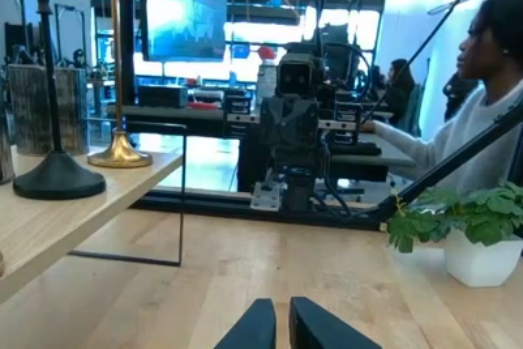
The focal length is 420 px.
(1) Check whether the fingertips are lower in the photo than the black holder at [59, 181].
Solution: Yes.
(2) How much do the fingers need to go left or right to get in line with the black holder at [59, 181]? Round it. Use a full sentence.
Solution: To line the gripper up with the black holder at [59, 181], it needs to move 14 cm to the left.
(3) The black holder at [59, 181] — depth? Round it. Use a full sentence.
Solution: The scene depth at the black holder at [59, 181] is 31 cm.
